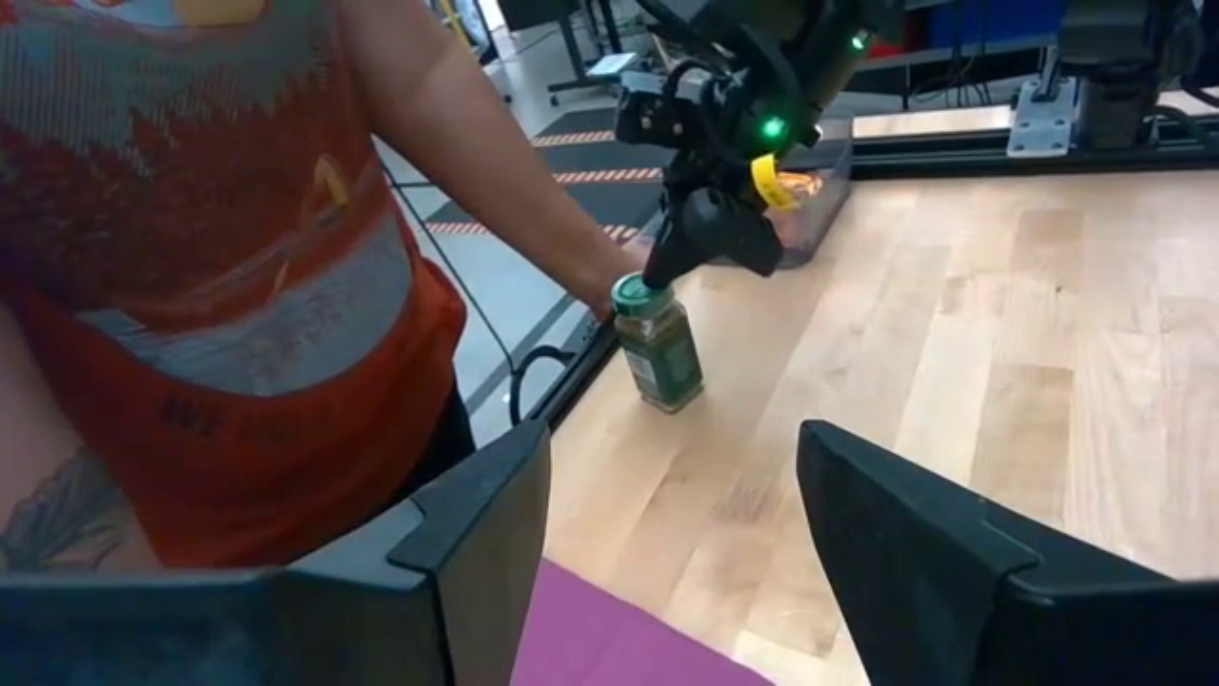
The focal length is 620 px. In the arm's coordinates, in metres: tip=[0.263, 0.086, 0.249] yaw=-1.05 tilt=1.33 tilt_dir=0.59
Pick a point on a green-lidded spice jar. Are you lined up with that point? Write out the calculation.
Green-lidded spice jar: pixel (659, 343)
Going straight down, the gripper lands: below the image
Offset right in the image ≈ -0.028 m
Offset up in the image ≈ 0.313 m
Image right, in the arm's axes = (cos(yaw), sin(yaw)) = (cos(-1.05), sin(-1.05)) = (0.498, -0.867)
Image up, in the arm's axes = (-sin(yaw), cos(yaw)) = (0.867, 0.498)
Move = offset right × image right + offset up × image up = -0.028 × (0.498, -0.867) + 0.313 × (0.867, 0.498) = (0.257, 0.180) m
New position = tip + move = (0.263, 0.086) + (0.257, 0.180) = (0.520, 0.266) m
Length of the move = √(0.257² + 0.180²) = 0.314 m
Lined up (within 0.02 m)? 0.314 ≥ 0.02, so no
